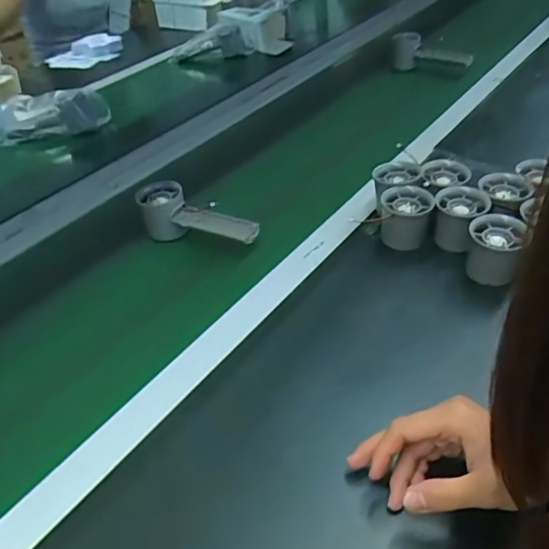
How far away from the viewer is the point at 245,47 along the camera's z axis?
1.141 meters

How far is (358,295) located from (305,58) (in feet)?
2.592

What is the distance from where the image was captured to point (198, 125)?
88.6 centimetres

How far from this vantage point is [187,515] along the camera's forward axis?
1.220ft

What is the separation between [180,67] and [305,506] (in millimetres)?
1037

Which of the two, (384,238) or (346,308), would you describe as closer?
(346,308)

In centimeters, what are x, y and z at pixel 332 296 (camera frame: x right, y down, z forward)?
(5.9, 2.3, 52.8)

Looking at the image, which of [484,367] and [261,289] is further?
[261,289]

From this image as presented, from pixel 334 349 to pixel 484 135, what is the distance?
50.0cm

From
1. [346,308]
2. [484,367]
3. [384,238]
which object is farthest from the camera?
[384,238]

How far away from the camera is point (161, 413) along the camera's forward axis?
440 mm

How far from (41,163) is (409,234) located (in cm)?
72.8

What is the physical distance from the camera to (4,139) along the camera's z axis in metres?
0.940

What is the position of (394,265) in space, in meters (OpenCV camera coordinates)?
(0.130, -0.009, 0.558)

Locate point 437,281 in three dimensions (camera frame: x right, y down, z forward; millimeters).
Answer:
(168, 7, 530)

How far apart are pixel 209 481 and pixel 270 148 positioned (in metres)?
0.548

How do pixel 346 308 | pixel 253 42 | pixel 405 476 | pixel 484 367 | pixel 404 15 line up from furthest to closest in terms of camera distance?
pixel 404 15 > pixel 253 42 > pixel 346 308 > pixel 484 367 > pixel 405 476

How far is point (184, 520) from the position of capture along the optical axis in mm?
369

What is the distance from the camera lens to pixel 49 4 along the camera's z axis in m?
1.362

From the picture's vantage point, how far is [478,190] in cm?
55.9

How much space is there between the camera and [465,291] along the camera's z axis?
518 mm

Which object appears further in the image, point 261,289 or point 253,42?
point 253,42

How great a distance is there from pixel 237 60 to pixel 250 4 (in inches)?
11.06
